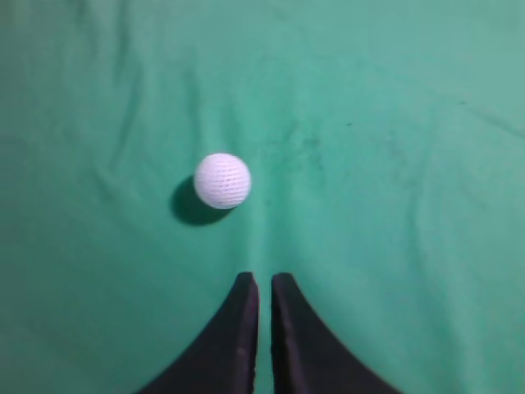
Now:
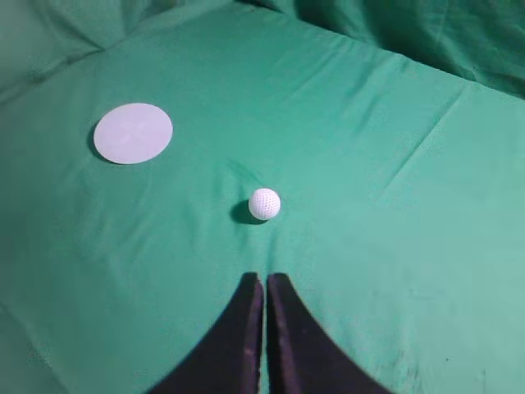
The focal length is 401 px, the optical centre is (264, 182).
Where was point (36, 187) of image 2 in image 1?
out of view
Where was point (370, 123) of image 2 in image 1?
out of view
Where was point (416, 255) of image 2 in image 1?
[309, 15]
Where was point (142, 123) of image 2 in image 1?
out of view
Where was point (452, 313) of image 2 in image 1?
[348, 79]
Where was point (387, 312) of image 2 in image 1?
[271, 87]
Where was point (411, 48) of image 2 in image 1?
out of view
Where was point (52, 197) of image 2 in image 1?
out of view
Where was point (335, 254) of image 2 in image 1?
[207, 24]
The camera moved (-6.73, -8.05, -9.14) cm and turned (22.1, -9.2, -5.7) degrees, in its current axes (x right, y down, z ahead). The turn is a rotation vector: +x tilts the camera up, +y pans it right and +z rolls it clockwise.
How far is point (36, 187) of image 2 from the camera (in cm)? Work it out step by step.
Same point in image 1: out of view, so can't triangulate
Estimated depth ≈ 59.2 cm
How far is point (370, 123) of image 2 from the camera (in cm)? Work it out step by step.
Same point in image 1: out of view, so can't triangulate
Estimated depth ≈ 60.9 cm
